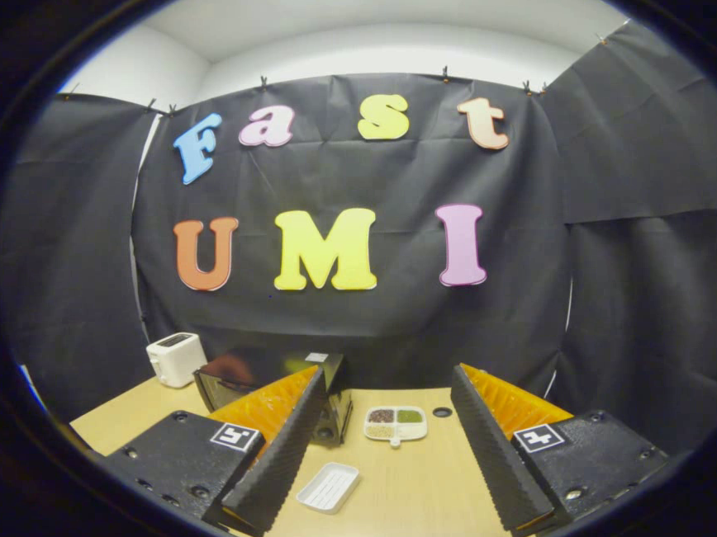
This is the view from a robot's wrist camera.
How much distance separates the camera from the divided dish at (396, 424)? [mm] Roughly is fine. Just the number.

558

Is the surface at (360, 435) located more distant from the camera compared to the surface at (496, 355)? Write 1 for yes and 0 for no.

0

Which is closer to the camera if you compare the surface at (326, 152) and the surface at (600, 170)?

surface at (600, 170)

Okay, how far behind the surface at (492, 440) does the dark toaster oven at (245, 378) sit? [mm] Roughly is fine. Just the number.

440

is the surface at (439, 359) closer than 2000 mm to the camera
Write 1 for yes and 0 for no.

1

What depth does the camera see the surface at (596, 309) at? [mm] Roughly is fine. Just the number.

575

